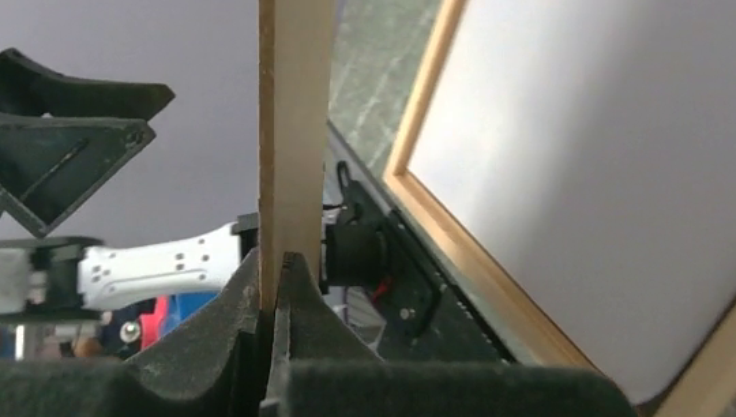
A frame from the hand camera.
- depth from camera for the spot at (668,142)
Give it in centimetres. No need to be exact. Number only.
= 35
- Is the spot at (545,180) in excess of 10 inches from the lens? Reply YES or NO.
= YES
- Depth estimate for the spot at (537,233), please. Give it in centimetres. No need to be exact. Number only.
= 43
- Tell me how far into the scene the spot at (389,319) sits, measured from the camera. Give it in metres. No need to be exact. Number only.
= 0.59
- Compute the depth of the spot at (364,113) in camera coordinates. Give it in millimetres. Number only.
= 673
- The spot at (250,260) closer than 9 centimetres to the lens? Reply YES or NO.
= NO
